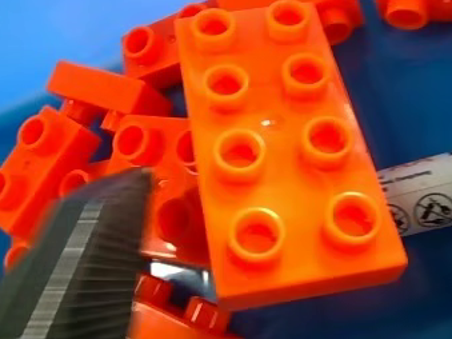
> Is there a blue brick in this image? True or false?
False
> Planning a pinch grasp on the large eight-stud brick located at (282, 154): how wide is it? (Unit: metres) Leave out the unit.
0.029
